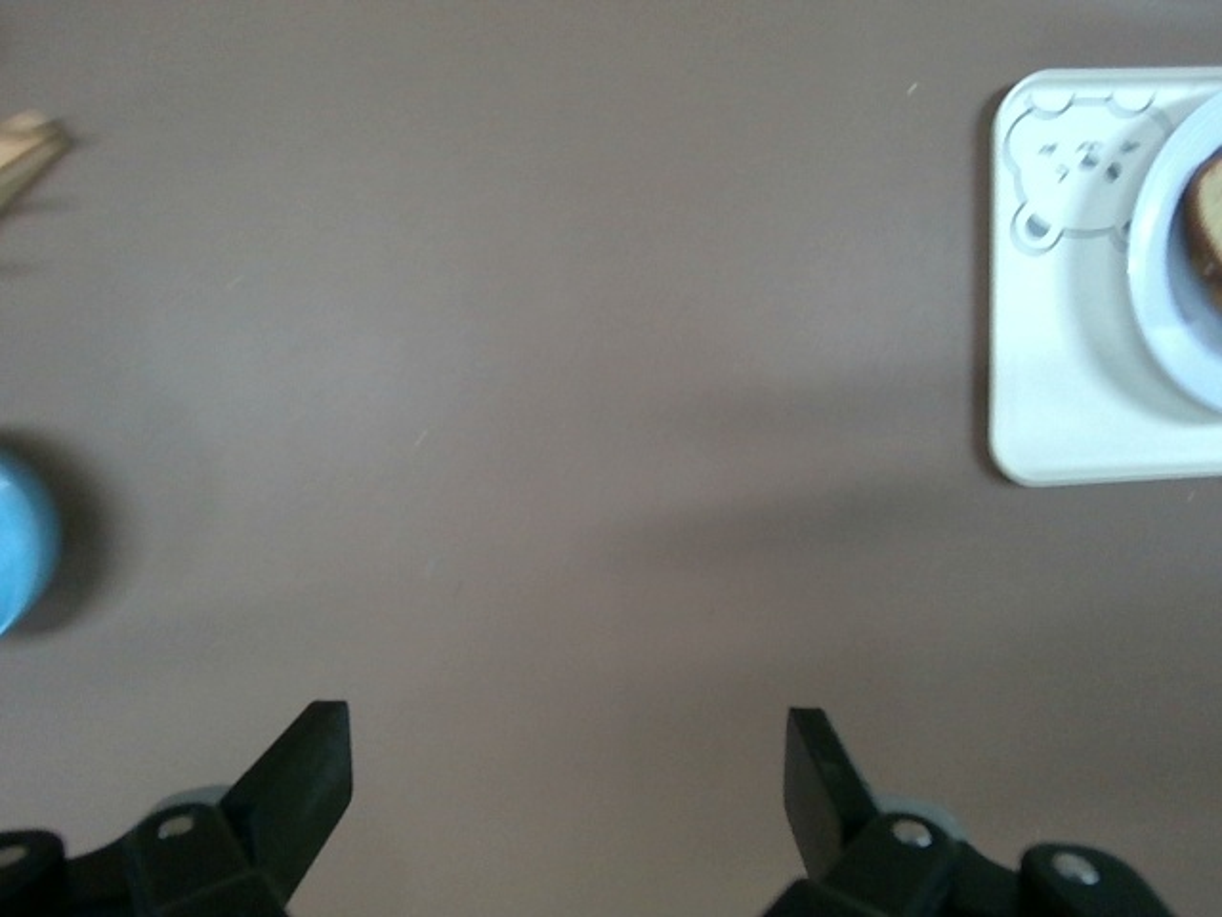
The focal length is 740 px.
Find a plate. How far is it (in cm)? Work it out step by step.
Location: (1177, 314)
Opposite edges: (1175, 130), (1175, 383)
Apparent size = 383 - 130 = 253 px
True size ≈ 16.0 cm
Distance from the camera = focal length × true size / apparent size = 740 × 16.0 / 253 = 46.8 cm
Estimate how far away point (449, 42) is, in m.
0.456
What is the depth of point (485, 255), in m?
0.471
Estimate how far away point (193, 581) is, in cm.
47.9
